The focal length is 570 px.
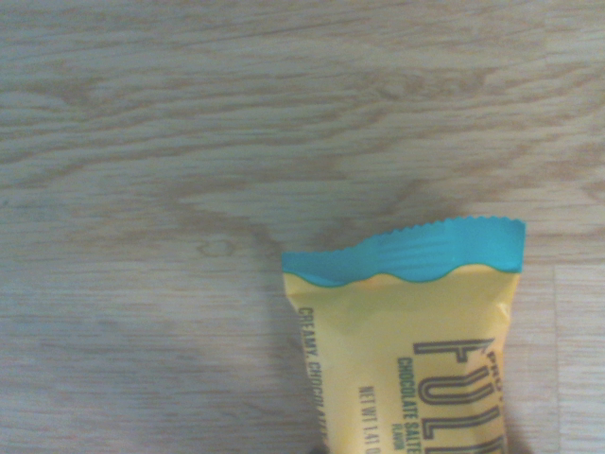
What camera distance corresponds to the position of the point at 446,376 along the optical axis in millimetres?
125

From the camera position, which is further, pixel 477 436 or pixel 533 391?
pixel 533 391

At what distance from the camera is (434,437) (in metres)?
0.126

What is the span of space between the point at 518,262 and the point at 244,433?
0.257 feet

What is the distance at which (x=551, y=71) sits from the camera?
0.146 meters

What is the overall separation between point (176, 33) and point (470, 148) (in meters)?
0.079

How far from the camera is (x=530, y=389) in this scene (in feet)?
0.479

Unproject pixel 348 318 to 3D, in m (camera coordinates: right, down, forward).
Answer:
(0.010, 0.022, 0.130)

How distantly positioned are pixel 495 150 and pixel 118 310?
0.337 feet

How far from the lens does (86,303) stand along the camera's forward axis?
0.143 m

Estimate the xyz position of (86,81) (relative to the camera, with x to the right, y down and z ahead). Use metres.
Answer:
(-0.054, -0.035, 0.143)

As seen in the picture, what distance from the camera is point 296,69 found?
144 mm

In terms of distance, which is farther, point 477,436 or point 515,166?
point 515,166

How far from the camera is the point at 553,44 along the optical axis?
0.146m

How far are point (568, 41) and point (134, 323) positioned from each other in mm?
130

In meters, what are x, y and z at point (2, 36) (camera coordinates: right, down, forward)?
(-0.074, -0.046, 0.143)

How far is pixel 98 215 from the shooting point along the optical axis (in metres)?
0.143

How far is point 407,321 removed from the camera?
0.128 m

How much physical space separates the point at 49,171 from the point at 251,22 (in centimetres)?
6.2

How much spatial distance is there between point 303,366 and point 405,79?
7.7 cm
